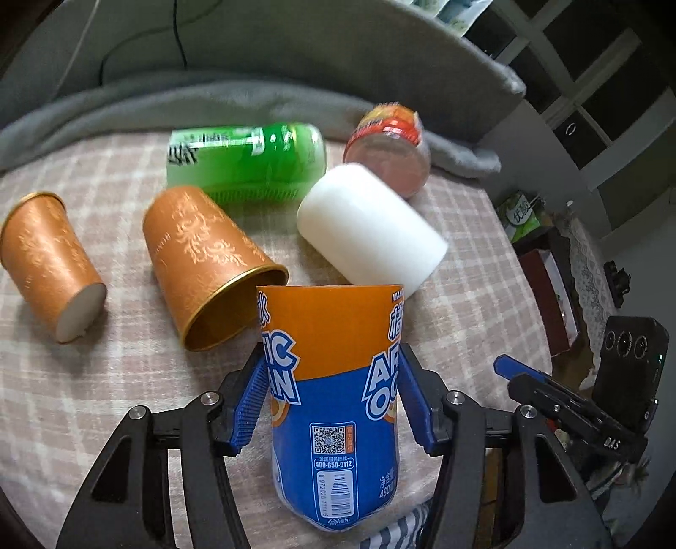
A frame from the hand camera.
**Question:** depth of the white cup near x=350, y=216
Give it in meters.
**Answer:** The camera is 0.16 m from the white cup near x=350, y=216.

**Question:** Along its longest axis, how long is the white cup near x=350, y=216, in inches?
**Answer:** around 4 in

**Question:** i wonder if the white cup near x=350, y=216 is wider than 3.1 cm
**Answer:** yes

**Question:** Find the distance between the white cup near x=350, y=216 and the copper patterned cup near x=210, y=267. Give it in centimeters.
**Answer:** About 9 cm, straight-line.

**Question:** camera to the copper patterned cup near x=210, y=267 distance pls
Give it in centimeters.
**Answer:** Its depth is about 11 cm.

